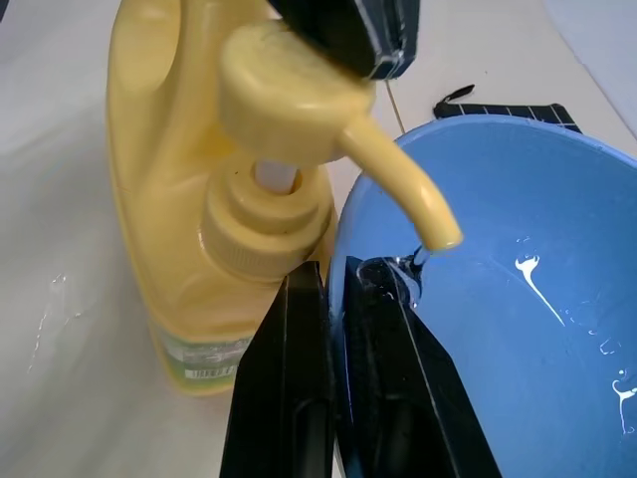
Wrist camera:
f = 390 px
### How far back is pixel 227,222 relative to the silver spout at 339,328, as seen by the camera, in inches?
no silver spout in view

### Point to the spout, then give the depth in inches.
408,189, 2.5 in

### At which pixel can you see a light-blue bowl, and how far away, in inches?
517,298, 5.8 in

